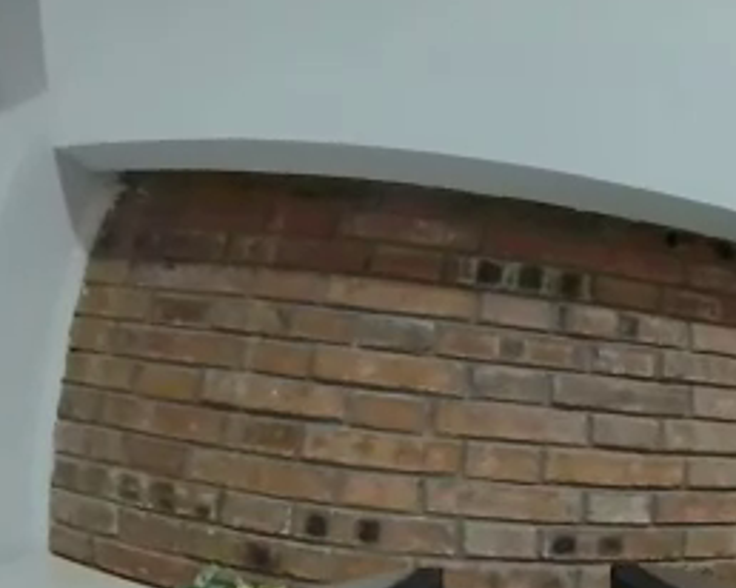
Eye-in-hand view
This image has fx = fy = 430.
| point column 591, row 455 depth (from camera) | 22 inches. |
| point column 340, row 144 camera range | 24 inches. |
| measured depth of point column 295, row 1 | 29 inches. |
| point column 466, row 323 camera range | 26 inches. |
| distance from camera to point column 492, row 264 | 27 inches. |
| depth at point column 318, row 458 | 25 inches. |
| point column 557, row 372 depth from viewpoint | 24 inches. |
